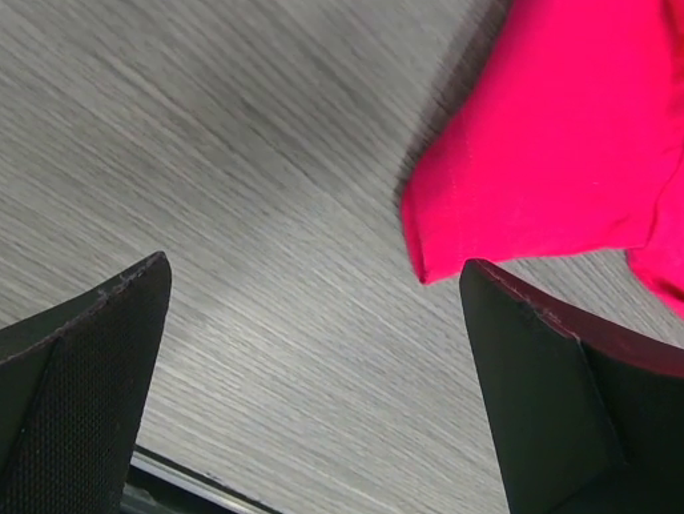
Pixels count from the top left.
Along the gripper's forward direction, how far do the fingertips have left to the red cloth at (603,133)?

6.1 cm

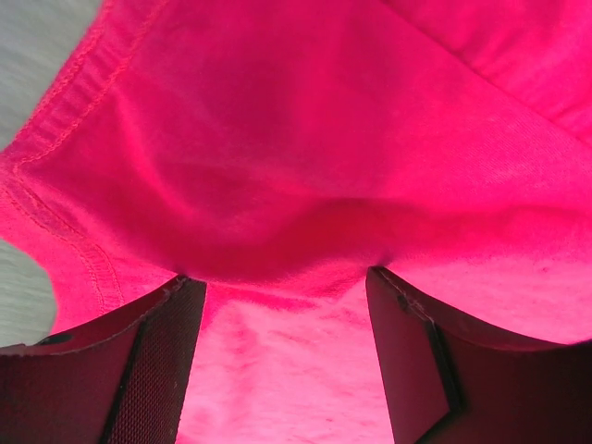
Along the gripper's forward direction, how far do the fingertips have left to the red cloth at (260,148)?

0.6 cm

